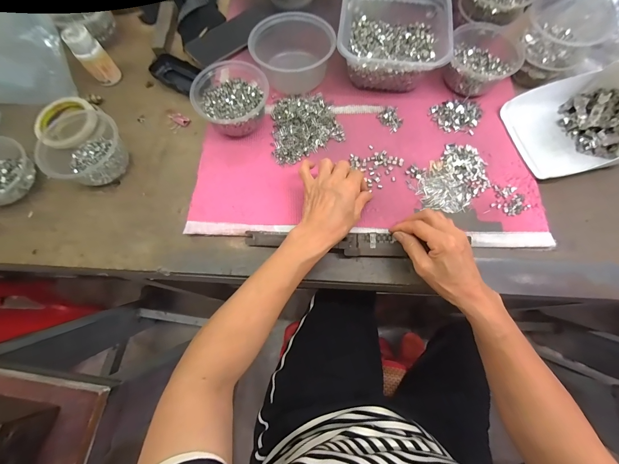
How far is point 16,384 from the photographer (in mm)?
380

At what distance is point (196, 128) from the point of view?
478mm

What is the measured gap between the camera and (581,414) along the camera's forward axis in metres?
0.289

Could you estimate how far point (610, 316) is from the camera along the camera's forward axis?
3.457 ft

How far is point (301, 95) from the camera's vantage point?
0.474m

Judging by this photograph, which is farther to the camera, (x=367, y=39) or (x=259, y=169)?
(x=367, y=39)

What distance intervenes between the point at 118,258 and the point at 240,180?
0.212 m

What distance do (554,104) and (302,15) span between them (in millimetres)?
440

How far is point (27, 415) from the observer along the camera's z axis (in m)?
0.328

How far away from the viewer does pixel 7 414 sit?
32.9 cm

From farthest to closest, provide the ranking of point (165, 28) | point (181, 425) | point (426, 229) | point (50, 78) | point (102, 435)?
point (165, 28) > point (50, 78) > point (102, 435) > point (426, 229) > point (181, 425)

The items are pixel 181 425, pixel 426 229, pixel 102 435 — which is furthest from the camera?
pixel 102 435

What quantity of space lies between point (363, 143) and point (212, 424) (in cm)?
41.3

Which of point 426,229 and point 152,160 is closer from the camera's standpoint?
point 426,229

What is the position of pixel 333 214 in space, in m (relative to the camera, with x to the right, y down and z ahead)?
(0.030, -0.022, 0.343)

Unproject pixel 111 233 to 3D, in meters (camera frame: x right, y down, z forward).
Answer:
(-0.298, 0.002, 0.414)

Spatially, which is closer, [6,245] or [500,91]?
[6,245]

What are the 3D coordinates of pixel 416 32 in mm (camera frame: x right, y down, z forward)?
(186, -349, 480)

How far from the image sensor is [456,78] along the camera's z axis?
445 millimetres

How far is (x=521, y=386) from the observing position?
11.82 inches

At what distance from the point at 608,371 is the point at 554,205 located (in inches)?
24.74

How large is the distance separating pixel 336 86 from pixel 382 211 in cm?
25.3

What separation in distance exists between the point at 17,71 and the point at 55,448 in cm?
57.7
